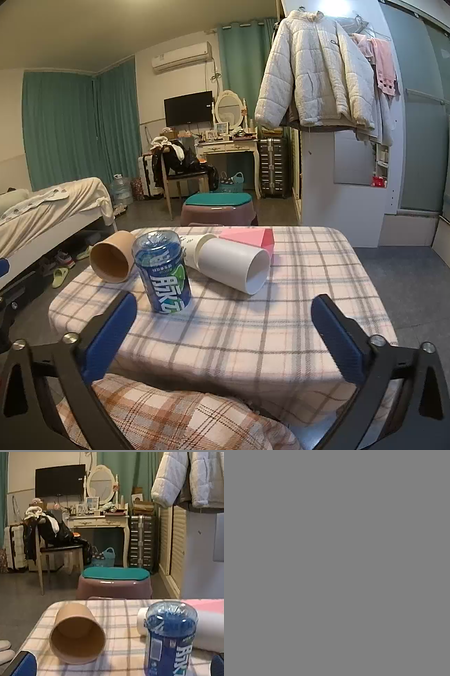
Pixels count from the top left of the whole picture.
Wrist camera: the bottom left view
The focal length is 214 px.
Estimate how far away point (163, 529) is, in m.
2.304
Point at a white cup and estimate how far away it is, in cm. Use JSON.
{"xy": [214, 631], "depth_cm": 32.9}
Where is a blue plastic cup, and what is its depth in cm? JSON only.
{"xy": [170, 643], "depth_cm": 26.0}
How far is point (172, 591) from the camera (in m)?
1.849
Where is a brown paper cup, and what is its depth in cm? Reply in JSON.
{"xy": [77, 635], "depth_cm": 39.7}
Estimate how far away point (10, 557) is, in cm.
263.0
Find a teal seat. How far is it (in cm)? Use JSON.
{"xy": [116, 573], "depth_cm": 97.8}
